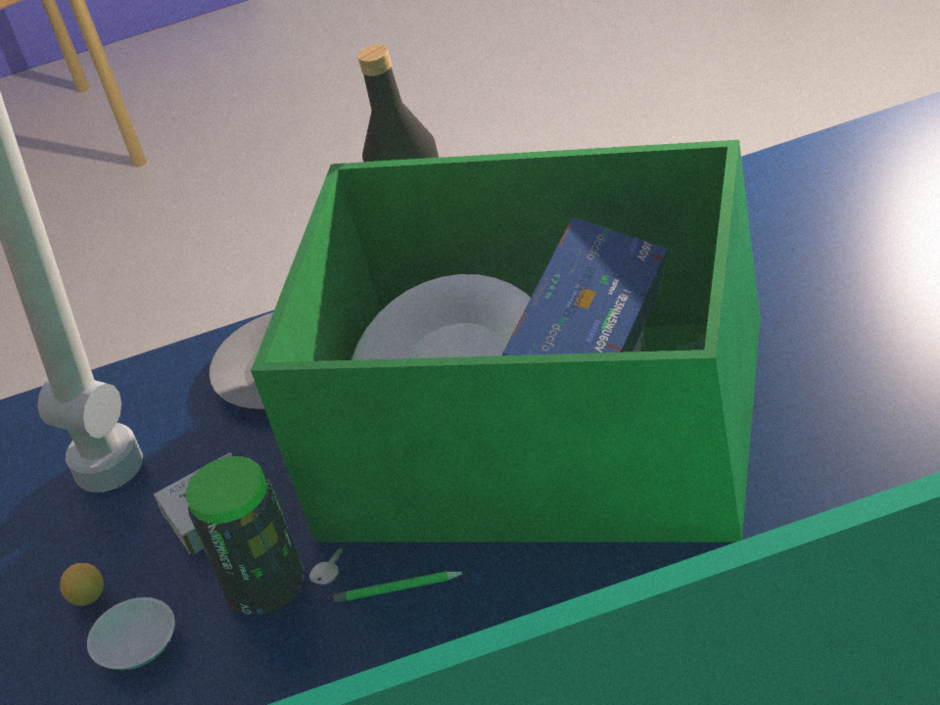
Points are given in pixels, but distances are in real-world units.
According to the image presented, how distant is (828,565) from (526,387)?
1.241 feet

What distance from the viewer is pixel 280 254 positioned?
10.621 ft

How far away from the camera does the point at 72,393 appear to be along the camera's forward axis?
1.695 m

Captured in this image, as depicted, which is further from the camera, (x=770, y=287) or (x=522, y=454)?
(x=770, y=287)

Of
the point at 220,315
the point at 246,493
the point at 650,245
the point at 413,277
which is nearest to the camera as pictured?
the point at 246,493

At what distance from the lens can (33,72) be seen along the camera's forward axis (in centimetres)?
394.3

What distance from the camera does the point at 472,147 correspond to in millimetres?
3376

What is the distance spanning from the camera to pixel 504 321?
166.8 centimetres

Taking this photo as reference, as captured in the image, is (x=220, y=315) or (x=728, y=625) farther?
(x=220, y=315)

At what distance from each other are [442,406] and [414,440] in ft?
0.169

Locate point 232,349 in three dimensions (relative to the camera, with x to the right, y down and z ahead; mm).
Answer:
(-254, -4, 1873)

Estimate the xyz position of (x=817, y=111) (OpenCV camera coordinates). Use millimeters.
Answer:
(642, -446, 3242)

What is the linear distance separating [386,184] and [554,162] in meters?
0.172

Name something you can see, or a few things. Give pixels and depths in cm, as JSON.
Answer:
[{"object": "bowl", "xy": [131, 634], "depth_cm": 160.3}, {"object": "pen", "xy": [395, 586], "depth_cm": 157.9}]

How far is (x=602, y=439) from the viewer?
4.892 ft

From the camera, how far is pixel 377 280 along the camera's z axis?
1806 mm

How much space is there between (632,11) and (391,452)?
2.270m

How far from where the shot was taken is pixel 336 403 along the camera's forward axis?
151.9cm
